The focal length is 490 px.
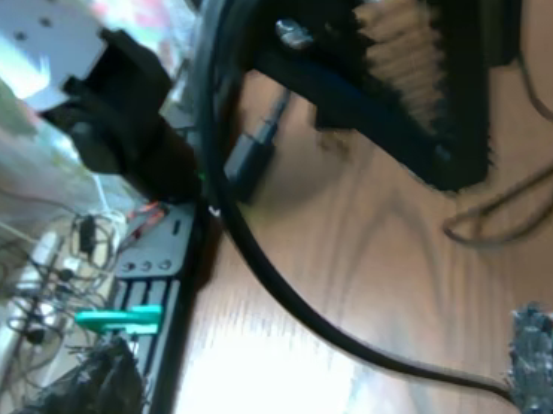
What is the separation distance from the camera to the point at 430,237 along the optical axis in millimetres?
358

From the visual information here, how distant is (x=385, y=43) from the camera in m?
0.106

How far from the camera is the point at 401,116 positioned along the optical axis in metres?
0.123

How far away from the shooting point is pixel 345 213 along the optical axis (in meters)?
0.399

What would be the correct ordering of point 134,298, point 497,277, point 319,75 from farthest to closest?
point 134,298, point 497,277, point 319,75

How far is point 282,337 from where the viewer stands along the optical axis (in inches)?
14.39

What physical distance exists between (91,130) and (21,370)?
1540mm

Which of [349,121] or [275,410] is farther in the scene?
[275,410]

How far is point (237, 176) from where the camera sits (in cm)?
44.3

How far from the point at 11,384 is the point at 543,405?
1836 millimetres

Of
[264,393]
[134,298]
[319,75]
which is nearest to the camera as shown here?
[319,75]

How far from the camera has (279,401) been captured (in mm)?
341

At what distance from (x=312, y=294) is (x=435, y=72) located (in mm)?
285

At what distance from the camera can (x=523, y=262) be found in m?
0.321

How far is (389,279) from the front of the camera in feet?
1.162

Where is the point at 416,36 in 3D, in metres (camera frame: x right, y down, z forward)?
(0.030, -0.037, 0.101)

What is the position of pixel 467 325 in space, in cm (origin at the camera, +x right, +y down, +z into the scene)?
(12.8, 7.9, 31.5)

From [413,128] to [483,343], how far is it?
0.234 m

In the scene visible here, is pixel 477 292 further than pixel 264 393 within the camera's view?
No

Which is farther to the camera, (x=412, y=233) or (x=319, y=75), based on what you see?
(x=412, y=233)

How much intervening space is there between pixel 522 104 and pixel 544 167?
6.5 cm

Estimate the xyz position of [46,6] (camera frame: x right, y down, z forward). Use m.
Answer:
(-0.149, -0.131, 0.322)

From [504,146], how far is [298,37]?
0.315m
